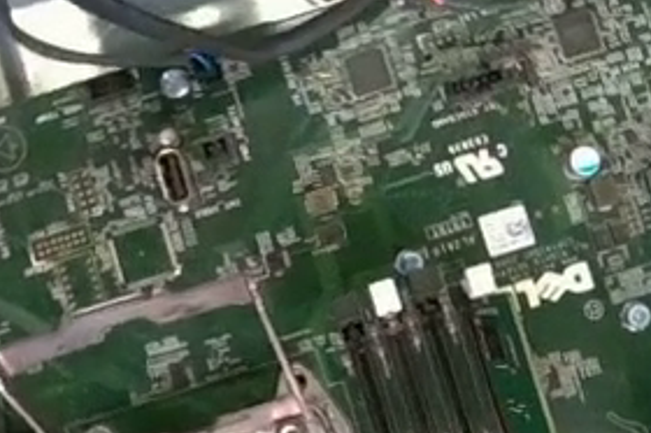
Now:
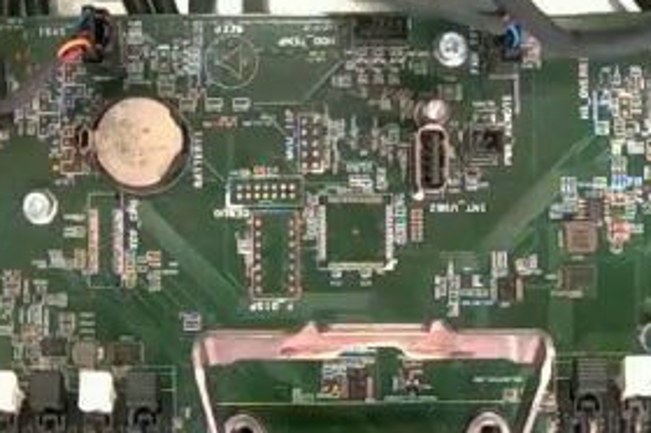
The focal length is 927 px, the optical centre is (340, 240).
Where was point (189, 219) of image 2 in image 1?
[7, 284]
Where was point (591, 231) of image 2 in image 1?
[330, 193]
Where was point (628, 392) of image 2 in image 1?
[381, 311]
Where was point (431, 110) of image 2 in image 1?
[163, 138]
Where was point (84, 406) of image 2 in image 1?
out of view
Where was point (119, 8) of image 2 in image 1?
out of view
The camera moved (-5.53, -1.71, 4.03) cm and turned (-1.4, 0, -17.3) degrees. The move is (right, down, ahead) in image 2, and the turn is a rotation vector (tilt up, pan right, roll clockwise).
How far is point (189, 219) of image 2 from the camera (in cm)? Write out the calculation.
In image 1: (7, 284)
Lens distortion: small
With the camera's turn undone = (7, 284) rotated by (1.4, 0, 17.3) degrees = (12, 161)
Shift in x = 12 − 189 = -177 px
Pixels from centre = 12 − 340 = -328 px
Depth = (focal length × move right − pixels from centre × move ahead) / shift = (927 × (-5.53) − (-328) × 4.03) / (-177) = (-5126.31 − (-1321.84)) / (-177) = -3804.47 / (-177) = 21.5 cm
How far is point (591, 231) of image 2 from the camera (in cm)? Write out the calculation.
In image 1: (330, 193)
Lens distortion: small
With the camera's turn undone = (330, 193) rotated by (1.4, 0, 17.3) degrees = (348, 170)
Shift in x = 348 − 591 = -243 px
Pixels from centre = 348 − 340 = 8 px
Depth = (focal length × move right − pixels from centre × move ahead) / shift = (927 × (-5.53) − 8 × 4.03) / (-243) = (-5126.31 − 32.24) / (-243) = -5158.55 / (-243) = 21.2 cm
